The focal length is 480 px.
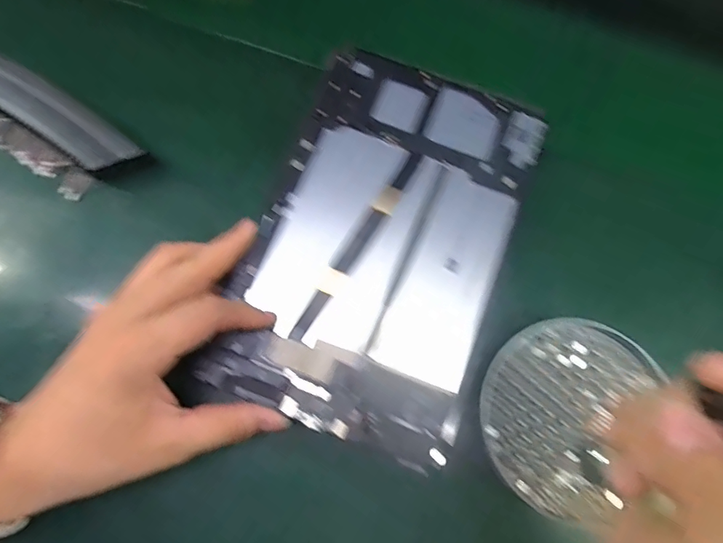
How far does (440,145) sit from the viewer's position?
31.3 centimetres

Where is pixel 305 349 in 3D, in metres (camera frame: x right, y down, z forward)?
(-0.033, 0.046, 0.283)

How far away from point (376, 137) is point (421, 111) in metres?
0.036

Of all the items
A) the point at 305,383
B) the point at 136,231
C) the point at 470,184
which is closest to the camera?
the point at 305,383

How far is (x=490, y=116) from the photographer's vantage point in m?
0.320

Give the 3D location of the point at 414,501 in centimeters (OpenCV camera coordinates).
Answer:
(3.6, 15.8, 32.9)

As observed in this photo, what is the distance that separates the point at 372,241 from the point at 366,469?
0.161 m

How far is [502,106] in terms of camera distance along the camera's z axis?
1.062 feet

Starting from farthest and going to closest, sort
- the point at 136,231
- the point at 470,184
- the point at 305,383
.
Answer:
the point at 136,231, the point at 470,184, the point at 305,383

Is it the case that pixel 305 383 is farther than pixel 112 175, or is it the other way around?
pixel 112 175

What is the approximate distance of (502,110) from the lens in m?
0.323

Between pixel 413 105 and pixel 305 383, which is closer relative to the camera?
pixel 305 383

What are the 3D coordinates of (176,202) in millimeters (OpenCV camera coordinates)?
(-135, -50, 351)

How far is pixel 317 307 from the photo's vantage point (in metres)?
0.290

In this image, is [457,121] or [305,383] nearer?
[305,383]

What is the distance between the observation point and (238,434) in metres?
0.264

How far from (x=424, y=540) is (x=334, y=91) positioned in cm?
30.5

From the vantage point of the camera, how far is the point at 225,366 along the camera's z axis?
0.279 metres

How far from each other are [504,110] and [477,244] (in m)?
0.098

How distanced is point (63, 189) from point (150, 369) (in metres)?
0.166

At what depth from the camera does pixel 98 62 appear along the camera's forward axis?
1.208 feet

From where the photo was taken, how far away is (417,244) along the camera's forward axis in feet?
0.977

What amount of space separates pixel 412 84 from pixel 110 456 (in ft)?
0.941
